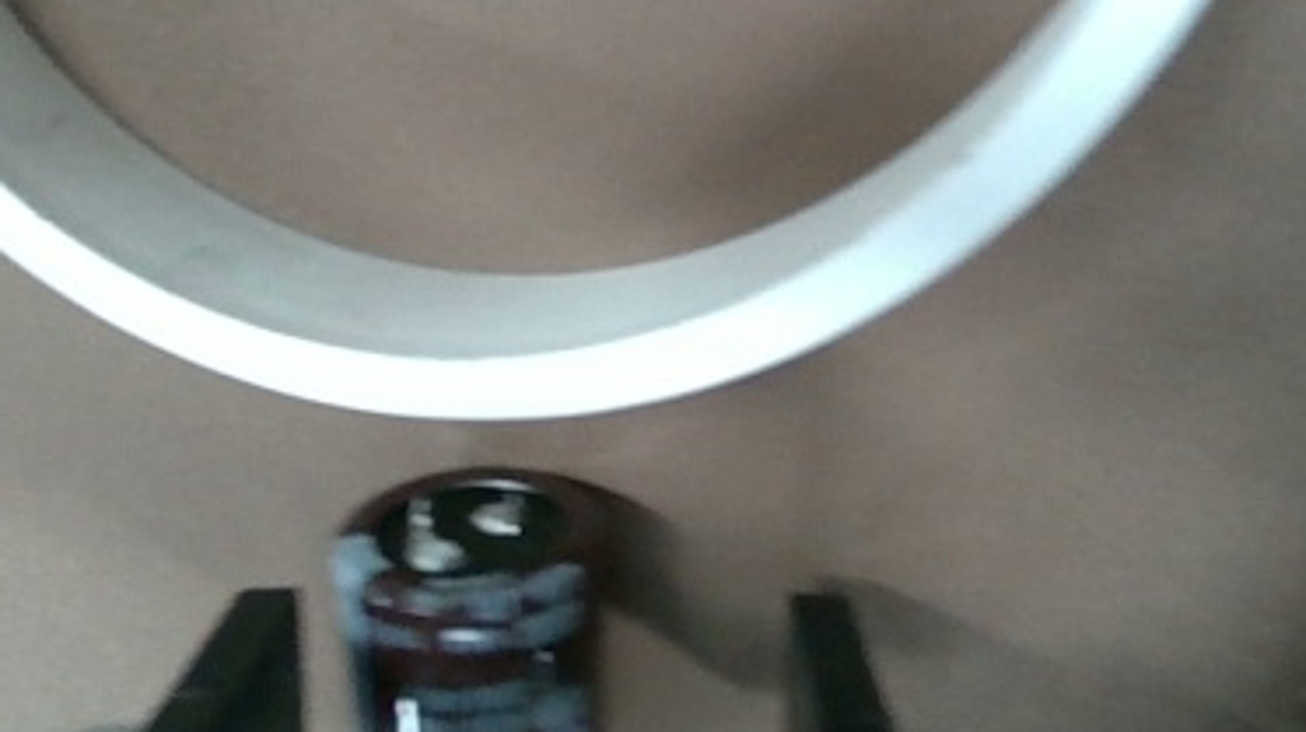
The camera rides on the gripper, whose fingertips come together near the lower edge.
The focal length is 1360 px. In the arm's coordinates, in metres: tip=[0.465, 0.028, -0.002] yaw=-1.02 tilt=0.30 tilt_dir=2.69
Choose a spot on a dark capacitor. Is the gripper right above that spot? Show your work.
Dark capacitor: pixel (484, 723)
Where the gripper would land: (538, 706)
Gap right in the image: about 0.000 m
Gap up in the image: about 0.010 m
Image right, in the arm's axes = (cos(yaw), sin(yaw)) = (cos(-1.02), sin(-1.02)) = (0.523, -0.852)
Image up, in the arm's axes = (-sin(yaw), cos(yaw)) = (0.852, 0.523)
Move = gap right * image right + gap up * image up = 0.000 * (0.523, -0.852) + 0.010 * (0.852, 0.523) = (0.009, 0.005) m
Goal = tip + move = (0.465, 0.028) + (0.009, 0.005) = (0.474, 0.033) m
Distance to move = sqrt(0.009^2 + 0.005^2) = 0.010 m
Lined up (within 0.02 m)? 0.010 < 0.02, so yes
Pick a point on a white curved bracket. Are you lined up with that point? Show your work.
White curved bracket: pixel (442, 337)
Where the gripper would land: (538, 706)
Gap right in the image: about -0.005 m
Gap up in the image: about 0.051 m
Image right, in the arm's axes = (cos(yaw), sin(yaw)) = (cos(-1.02), sin(-1.02)) = (0.523, -0.852)
Image up, in the arm's axes = (-sin(yaw), cos(yaw)) = (0.852, 0.523)
Move = gap right * image right + gap up * image up = -0.005 * (0.523, -0.852) + 0.051 * (0.852, 0.523) = (0.041, 0.031) m
Goal = tip + move = (0.465, 0.028) + (0.041, 0.031) = (0.506, 0.059) m
Distance to move = sqrt(0.041^2 + 0.031^2) = 0.051 m
Lined up (within 0.02 m)? 0.051 >= 0.02, so no
